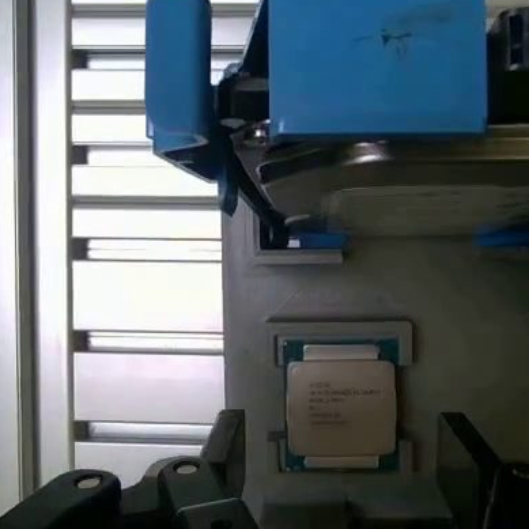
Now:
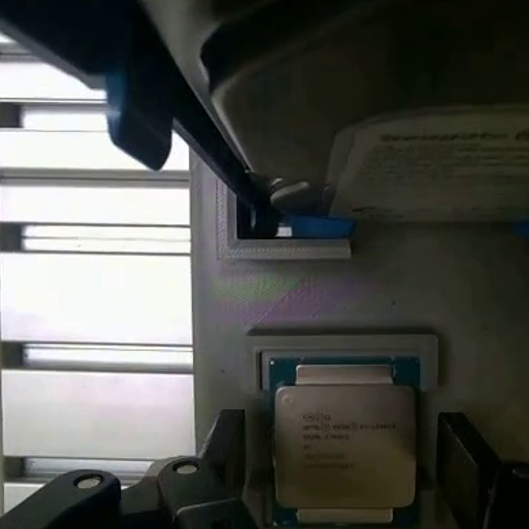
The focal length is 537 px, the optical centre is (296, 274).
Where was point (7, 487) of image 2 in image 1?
[77, 445]
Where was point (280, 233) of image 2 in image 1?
[291, 244]
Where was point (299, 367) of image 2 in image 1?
[306, 347]
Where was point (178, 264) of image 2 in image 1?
[211, 268]
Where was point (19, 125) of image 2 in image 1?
[86, 162]
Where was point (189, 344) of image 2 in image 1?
[220, 331]
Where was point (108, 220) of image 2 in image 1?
[157, 235]
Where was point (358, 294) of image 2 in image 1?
[351, 291]
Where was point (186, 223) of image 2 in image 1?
[218, 237]
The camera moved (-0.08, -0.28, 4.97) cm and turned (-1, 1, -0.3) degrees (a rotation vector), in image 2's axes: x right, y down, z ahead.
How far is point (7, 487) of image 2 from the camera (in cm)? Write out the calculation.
Same point in image 1: (77, 445)
Lens distortion: small
Without the rotation = (77, 445) rotated by (1, -1, 0.3) degrees = (66, 435)
Disparity in x = 66 - 7 = 59 px
Pixels from centre = 66 - 296 = -230 px
Depth = (focal length * move right - pixels from centre * move ahead) / disparity = (537 * (-0.08) - (-230) * 4.97) / 59 = (-42.96 - (-1143.1)) / 59 = 1100.14 / 59 = 18.6 cm
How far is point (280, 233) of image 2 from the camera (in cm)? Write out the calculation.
Same point in image 1: (291, 244)
Lens distortion: small
Without the rotation = (291, 244) rotated by (1, -1, 0.3) degrees = (282, 235)
Disparity in x = 282 - 280 = 2 px, too small to triangulate
Depth ≈ 16.1 cm
